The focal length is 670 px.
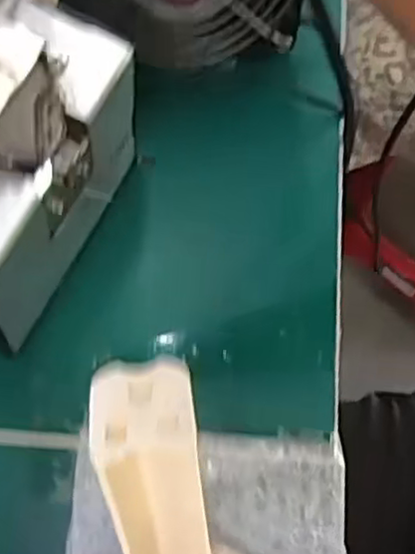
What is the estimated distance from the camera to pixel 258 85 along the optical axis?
0.391 m

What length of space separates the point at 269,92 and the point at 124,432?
0.269 metres

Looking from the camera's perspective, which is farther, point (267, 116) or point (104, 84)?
point (267, 116)

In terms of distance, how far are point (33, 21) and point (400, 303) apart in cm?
81.1

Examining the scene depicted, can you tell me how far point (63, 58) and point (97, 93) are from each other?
1.8cm

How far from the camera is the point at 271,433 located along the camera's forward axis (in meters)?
0.305

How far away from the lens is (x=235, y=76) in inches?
15.38

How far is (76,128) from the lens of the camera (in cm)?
28.6

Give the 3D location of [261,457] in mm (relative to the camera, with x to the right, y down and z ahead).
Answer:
(25, 83, 301)

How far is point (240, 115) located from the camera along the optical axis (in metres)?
0.387

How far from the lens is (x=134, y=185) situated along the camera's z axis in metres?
0.372

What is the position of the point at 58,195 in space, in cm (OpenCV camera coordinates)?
(-6.1, -3.1, 28.6)

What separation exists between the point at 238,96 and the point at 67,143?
13.4 cm

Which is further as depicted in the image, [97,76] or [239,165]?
[239,165]

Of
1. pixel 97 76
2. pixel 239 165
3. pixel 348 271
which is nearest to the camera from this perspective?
pixel 97 76

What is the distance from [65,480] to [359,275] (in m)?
0.774

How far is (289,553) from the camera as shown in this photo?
0.920ft

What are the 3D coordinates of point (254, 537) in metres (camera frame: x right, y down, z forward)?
(0.021, 0.115, 0.283)

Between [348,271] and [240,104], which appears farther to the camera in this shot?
[348,271]

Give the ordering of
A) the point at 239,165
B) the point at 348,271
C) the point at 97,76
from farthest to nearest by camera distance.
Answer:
1. the point at 348,271
2. the point at 239,165
3. the point at 97,76

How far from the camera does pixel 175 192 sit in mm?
378

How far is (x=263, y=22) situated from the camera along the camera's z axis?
0.379 metres
